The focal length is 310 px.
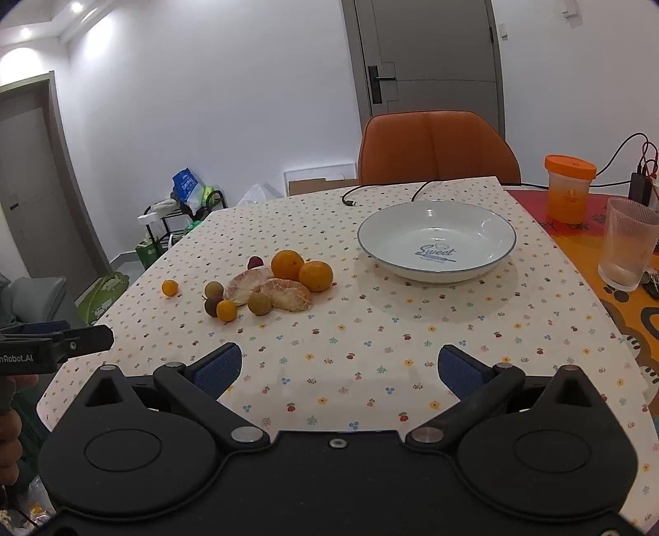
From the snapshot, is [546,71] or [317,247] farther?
[546,71]

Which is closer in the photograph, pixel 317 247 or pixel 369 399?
pixel 369 399

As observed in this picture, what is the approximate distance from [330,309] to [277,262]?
0.098 m

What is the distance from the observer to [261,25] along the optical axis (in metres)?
1.385

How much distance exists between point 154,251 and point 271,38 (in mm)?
1748

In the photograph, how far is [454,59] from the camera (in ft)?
4.521

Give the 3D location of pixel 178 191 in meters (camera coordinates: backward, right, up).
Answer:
(-1.783, -1.048, 0.539)

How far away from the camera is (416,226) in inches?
17.82

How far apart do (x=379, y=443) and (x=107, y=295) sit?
8.955 feet

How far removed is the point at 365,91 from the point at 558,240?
1555 millimetres

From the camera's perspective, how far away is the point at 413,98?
5.091 ft

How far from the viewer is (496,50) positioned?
128.1 centimetres

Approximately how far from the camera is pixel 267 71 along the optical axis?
1556 mm

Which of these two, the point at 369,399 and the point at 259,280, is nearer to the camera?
the point at 369,399

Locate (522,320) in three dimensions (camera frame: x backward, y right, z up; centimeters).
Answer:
(-27.2, 18.8, -4.8)

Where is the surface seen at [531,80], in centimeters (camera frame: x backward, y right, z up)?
(-106.1, 94.2, 94.3)

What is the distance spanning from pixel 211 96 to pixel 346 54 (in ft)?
2.974

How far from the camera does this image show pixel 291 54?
1491 mm

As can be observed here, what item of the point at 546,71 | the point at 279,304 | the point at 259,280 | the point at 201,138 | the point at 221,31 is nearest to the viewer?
the point at 279,304

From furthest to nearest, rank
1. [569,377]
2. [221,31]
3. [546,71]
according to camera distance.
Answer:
[221,31] > [546,71] > [569,377]

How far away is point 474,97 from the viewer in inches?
58.34

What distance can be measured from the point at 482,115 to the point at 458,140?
42.55 inches

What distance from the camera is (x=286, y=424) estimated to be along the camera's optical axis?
221mm
